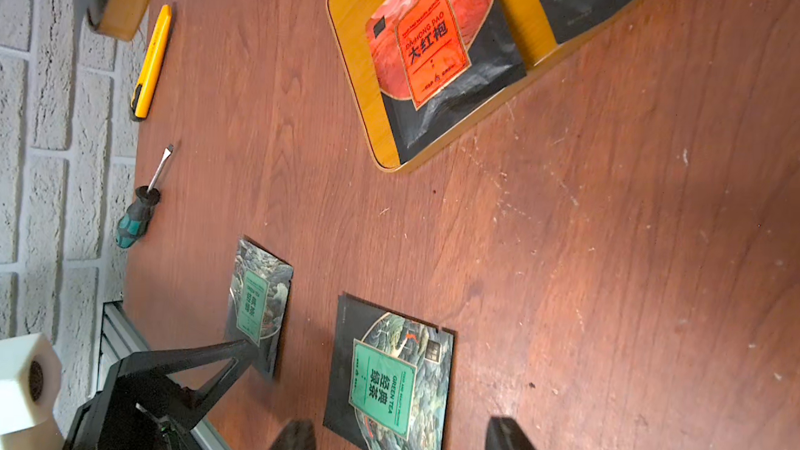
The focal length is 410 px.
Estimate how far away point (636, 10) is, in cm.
15.9
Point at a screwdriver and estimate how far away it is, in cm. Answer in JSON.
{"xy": [135, 219], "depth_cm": 50.6}
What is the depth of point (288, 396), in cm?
30.5
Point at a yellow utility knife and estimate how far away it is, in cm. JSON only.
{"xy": [148, 79], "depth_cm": 51.4}
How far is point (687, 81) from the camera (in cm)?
14.7
